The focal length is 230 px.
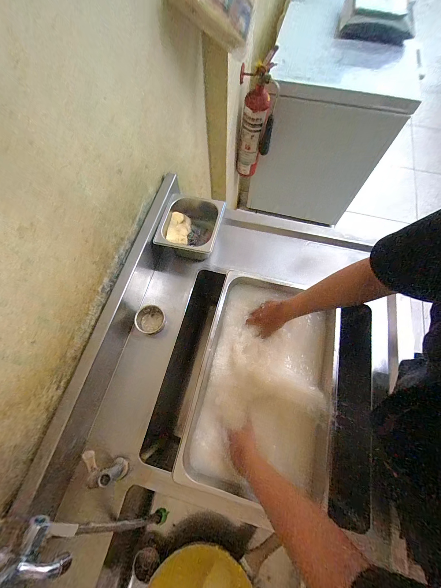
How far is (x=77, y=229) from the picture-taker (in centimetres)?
42.0

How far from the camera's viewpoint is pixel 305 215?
1788 millimetres

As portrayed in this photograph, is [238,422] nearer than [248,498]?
No

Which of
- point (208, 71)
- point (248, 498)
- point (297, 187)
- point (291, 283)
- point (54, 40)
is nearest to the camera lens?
point (54, 40)

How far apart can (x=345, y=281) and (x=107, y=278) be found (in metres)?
0.536

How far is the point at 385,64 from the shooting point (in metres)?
1.210

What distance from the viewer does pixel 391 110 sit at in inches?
40.38

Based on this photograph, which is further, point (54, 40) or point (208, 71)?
point (208, 71)

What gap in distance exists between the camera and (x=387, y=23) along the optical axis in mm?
1134

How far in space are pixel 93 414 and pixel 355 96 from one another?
5.059ft

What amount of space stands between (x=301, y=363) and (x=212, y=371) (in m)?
0.246

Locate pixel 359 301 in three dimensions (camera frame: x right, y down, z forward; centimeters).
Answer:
(29.5, 1.6, 49.1)

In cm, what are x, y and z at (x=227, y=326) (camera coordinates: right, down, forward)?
(2.2, 9.9, 69.4)

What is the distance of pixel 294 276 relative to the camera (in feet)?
2.220

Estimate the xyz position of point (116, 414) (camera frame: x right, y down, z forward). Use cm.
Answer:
(-26.3, 30.4, 58.4)

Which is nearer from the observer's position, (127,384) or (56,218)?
(56,218)

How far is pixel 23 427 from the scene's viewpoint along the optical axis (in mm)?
406

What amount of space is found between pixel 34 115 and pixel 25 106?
0.012m

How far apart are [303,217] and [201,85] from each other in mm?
1217

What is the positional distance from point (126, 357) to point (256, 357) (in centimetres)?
36.1

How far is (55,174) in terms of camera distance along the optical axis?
0.349 meters

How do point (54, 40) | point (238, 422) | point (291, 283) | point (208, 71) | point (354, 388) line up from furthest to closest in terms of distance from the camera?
point (208, 71) → point (291, 283) → point (238, 422) → point (354, 388) → point (54, 40)

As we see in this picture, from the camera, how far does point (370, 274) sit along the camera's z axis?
1.524 feet
